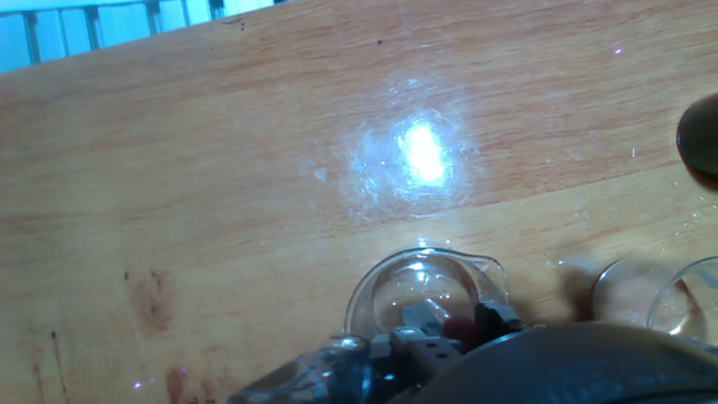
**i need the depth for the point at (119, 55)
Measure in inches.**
13.9 inches.

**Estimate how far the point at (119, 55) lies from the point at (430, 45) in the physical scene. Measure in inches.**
8.4 inches.

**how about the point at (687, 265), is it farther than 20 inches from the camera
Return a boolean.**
False

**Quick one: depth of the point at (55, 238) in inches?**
13.8 inches.

